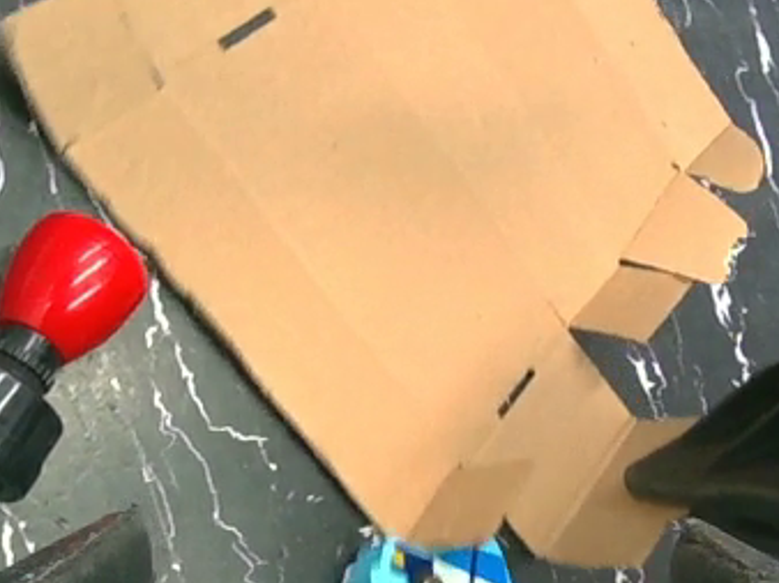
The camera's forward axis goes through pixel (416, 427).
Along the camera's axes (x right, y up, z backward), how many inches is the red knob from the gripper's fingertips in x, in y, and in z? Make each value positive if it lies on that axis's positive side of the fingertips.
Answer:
(-3.5, 2.3, -3.6)
